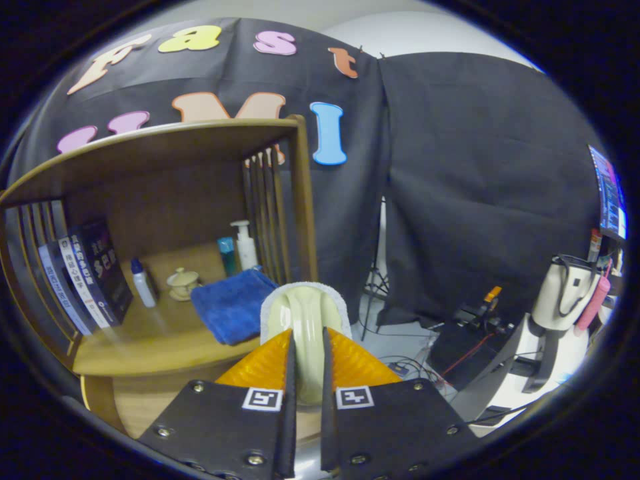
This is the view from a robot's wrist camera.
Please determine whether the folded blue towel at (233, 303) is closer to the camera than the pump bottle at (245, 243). Yes.
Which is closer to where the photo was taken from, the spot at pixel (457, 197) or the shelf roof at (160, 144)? The shelf roof at (160, 144).
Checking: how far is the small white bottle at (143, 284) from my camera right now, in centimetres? Roughly 38.7 cm.
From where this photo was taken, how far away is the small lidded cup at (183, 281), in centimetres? Roughly 43.2 cm.
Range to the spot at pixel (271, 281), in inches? Roughly 17.0 in.
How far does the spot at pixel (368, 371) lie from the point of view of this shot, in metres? Roughly 0.081 m.
